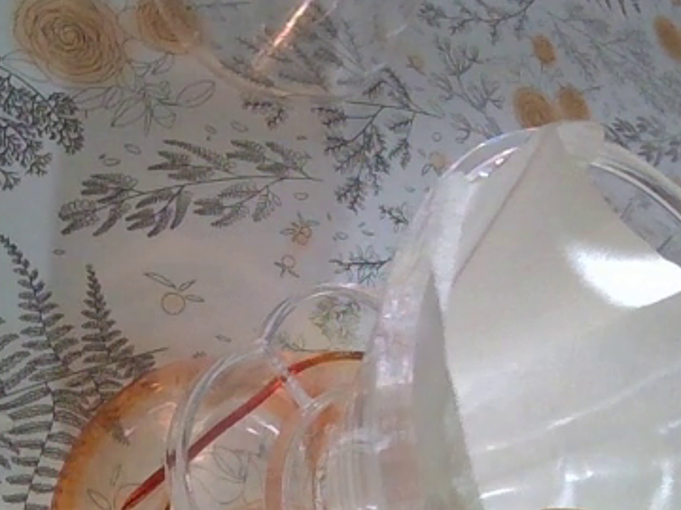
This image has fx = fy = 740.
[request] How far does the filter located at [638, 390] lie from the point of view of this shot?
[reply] 148 millimeters
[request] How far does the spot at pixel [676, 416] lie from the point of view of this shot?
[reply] 147 millimeters
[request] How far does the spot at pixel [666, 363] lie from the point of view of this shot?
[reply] 147 millimeters
